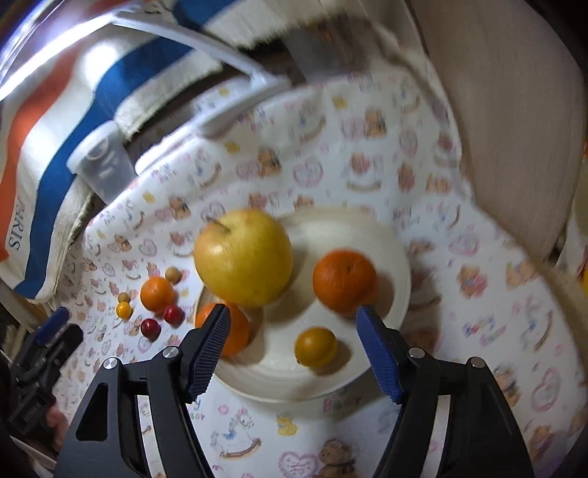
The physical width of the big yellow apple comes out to 0.080 m.
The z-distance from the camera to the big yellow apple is 0.163 m.
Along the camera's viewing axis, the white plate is 0.154 m out.
